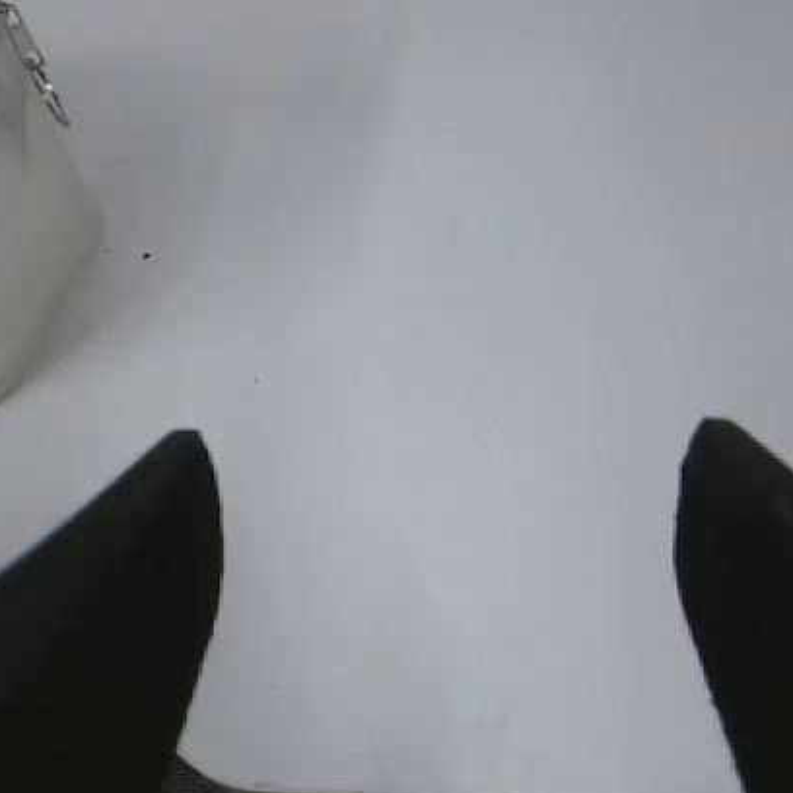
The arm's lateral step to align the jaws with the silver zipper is 0.15 m left.
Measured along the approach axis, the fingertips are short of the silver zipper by 0.25 m.
